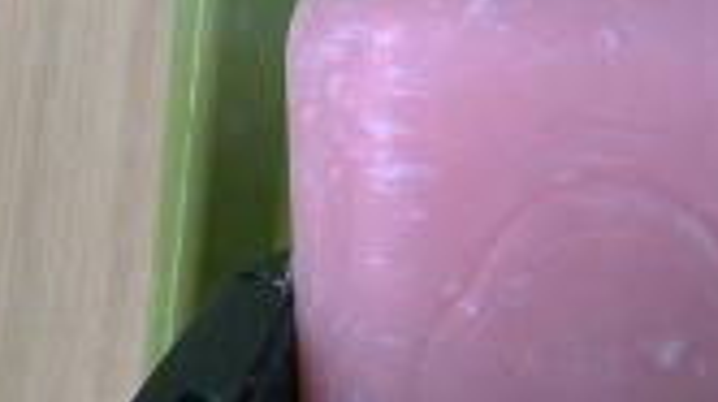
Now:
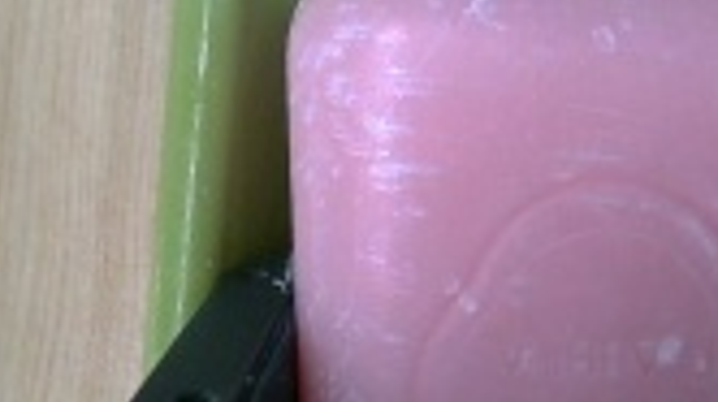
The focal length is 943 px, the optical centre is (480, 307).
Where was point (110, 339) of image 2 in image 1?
[120, 319]
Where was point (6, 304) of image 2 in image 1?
[36, 291]
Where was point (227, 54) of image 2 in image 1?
[209, 89]
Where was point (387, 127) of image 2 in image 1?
moved
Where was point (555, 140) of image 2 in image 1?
moved
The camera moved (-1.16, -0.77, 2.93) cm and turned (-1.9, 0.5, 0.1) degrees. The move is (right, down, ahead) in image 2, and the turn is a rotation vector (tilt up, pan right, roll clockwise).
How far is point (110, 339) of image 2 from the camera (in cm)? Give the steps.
In image 1: (120, 319)
Lens distortion: small
Corrected for the turn = (120, 319) rotated by (1.9, -0.5, -0.1) degrees = (110, 288)
Disparity in y = 288 - 339 = -51 px
Pixels from centre = 288 - 307 = -19 px
Depth = (focal length * move down - pixels from centre * move ahead) / disparity = (943 * (-0.77) - (-19) * 2.93) / (-51) = (-726.11 - (-55.67)) / (-51) = -670.44 / (-51) = 13.1 cm
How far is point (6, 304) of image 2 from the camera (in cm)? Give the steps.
In image 1: (36, 291)
Lens distortion: small
Corrected for the turn = (36, 291) rotated by (1.9, -0.5, -0.1) degrees = (25, 260)
Disparity in y = 260 - 304 = -44 px
Pixels from centre = 260 - 307 = -47 px
Depth = (focal length * move down - pixels from centre * move ahead) / disparity = (943 * (-0.77) - (-47) * 2.93) / (-44) = (-726.11 - (-137.71)) / (-44) = -588.4 / (-44) = 13.4 cm
